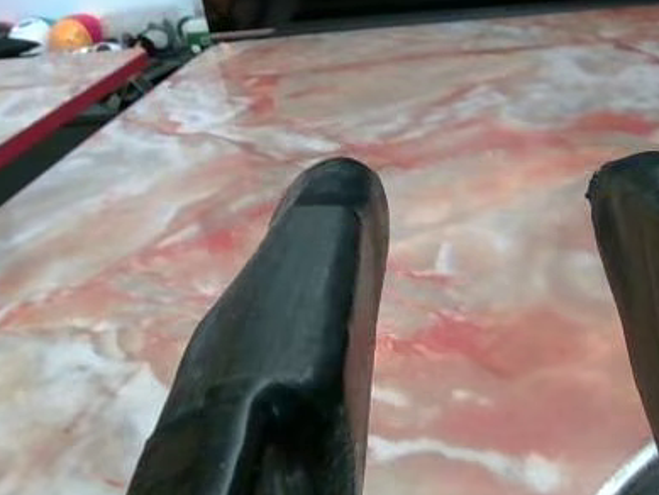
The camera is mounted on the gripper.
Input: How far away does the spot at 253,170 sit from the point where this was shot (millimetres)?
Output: 529 mm.
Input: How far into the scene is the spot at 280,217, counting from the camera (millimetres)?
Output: 81 mm.
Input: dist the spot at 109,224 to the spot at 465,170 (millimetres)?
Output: 250 mm.
